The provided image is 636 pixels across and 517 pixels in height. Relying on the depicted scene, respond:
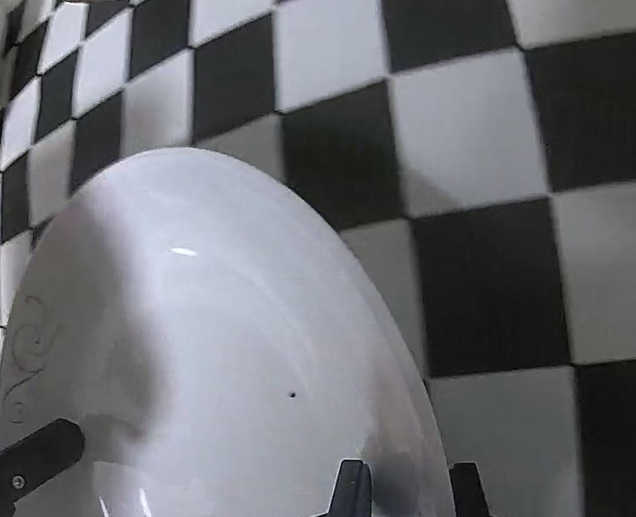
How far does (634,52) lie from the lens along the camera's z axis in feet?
0.36

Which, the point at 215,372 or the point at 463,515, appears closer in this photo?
the point at 463,515

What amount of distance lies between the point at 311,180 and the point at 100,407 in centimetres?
11.1

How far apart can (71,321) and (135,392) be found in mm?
35

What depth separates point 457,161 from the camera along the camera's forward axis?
0.429 feet

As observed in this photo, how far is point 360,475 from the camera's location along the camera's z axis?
100mm

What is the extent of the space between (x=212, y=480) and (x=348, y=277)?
0.304 ft

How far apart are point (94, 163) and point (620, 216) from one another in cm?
19.1

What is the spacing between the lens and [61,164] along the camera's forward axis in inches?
8.67

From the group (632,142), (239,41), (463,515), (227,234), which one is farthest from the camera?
(239,41)

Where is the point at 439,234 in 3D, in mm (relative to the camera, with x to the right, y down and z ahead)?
(30, -6, 132)

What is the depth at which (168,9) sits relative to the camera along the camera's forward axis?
0.630ft

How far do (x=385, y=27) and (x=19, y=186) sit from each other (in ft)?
0.65

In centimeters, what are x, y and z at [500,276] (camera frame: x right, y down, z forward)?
(4.4, 0.4, 12.3)

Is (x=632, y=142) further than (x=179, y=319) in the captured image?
No

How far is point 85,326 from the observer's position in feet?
0.57

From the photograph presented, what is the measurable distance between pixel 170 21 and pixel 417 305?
14.7 cm

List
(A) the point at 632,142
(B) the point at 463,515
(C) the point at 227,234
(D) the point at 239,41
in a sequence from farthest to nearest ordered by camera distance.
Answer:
(D) the point at 239,41 → (C) the point at 227,234 → (A) the point at 632,142 → (B) the point at 463,515

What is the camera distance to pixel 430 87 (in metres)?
0.14

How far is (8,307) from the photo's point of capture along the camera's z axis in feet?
0.80

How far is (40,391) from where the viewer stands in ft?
0.59

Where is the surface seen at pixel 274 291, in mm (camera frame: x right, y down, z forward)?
(-11, 8, 136)

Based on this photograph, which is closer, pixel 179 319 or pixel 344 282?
pixel 344 282
